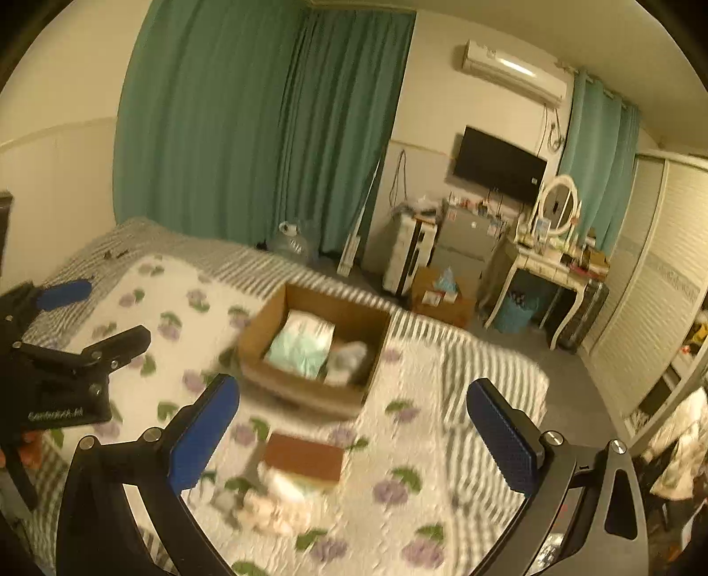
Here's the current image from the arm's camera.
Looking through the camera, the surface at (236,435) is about 0.363 metres away.
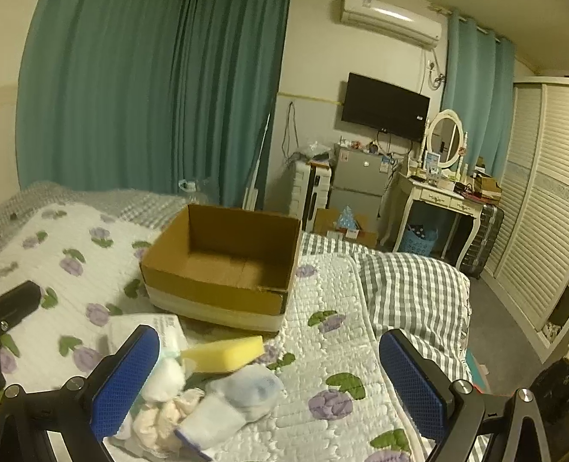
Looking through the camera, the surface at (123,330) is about 0.275 metres away.
